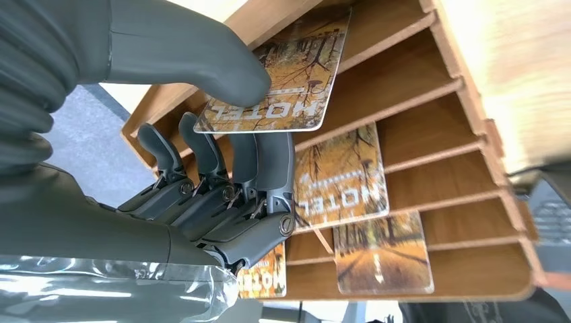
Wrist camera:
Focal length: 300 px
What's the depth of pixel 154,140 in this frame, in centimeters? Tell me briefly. Somewhere near 16.8 cm.
